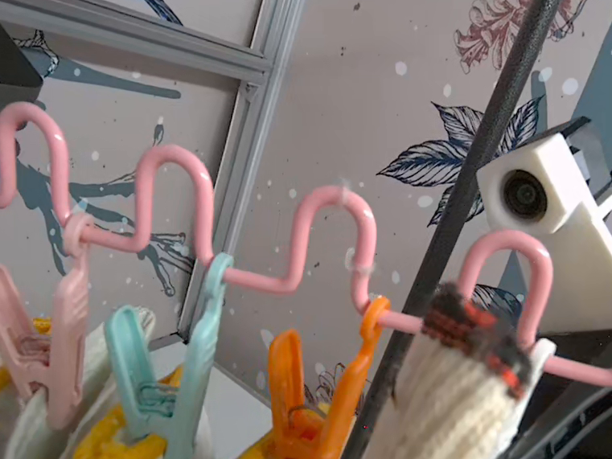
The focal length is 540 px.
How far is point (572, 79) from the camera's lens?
0.61 m

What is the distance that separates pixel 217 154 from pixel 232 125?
50mm

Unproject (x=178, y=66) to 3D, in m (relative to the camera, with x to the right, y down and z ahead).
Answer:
(-0.157, -0.190, 0.750)

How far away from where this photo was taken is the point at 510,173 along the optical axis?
0.21 m

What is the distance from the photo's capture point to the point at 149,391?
17.7 centimetres

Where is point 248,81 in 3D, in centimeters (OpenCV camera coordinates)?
(-7.2, -18.2, 77.8)

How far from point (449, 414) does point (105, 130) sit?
2.312ft

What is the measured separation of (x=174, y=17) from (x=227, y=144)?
0.19 metres

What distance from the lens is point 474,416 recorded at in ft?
0.24

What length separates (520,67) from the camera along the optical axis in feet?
1.05

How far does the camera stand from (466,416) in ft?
0.24

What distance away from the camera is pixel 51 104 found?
0.65 meters

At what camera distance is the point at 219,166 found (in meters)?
0.88

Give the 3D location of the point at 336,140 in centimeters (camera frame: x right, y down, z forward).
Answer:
(4.8, -11.3, 78.0)

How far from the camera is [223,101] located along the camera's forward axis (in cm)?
83.4
